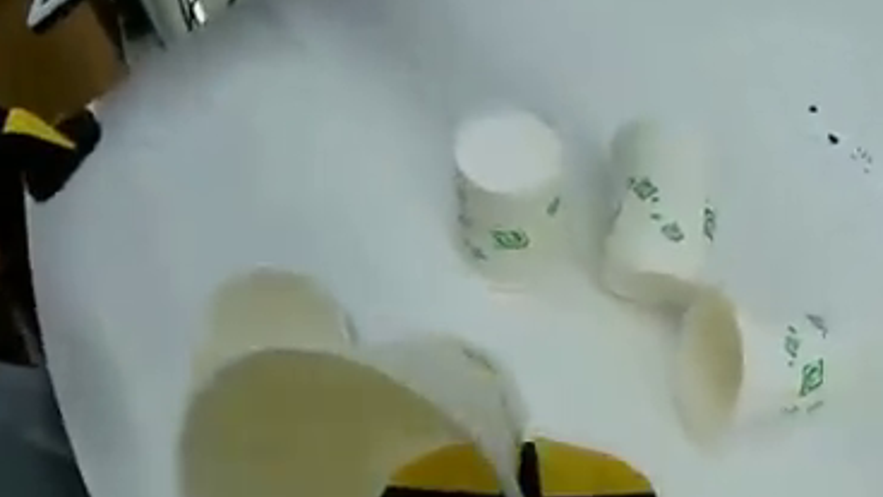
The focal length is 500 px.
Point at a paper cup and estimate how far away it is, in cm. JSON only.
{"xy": [507, 154], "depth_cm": 23.5}
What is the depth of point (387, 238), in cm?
30.2
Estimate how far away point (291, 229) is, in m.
0.304
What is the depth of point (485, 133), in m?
0.241
